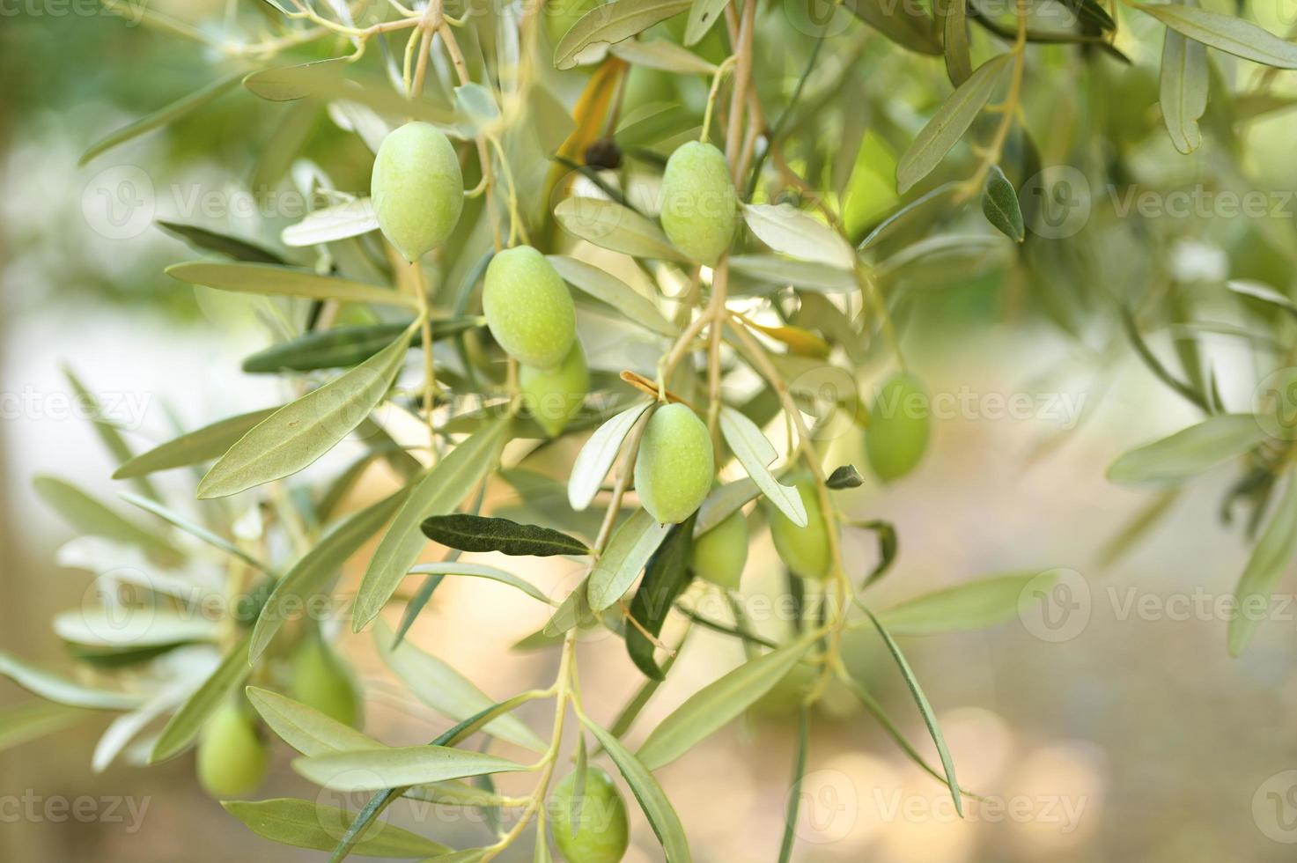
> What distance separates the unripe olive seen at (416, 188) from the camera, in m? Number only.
0.217
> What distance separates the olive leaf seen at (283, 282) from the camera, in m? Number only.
0.257
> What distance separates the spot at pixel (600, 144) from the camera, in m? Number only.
0.282
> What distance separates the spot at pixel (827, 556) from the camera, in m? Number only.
0.257
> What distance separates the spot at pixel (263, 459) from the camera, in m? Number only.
0.224
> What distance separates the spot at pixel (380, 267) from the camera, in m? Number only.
0.314
